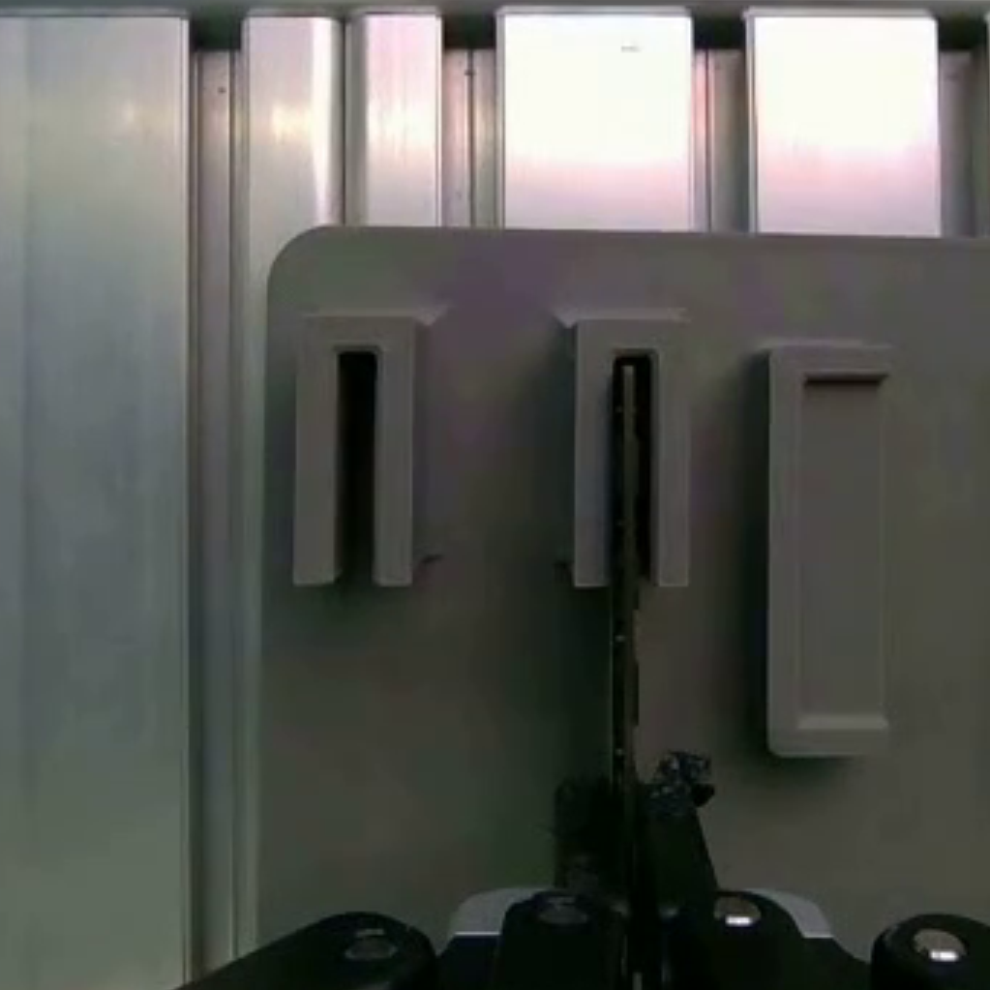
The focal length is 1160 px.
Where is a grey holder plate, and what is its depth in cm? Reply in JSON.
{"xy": [988, 512], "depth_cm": 17.4}
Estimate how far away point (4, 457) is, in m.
0.17
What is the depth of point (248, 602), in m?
0.17
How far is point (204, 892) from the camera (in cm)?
17.5
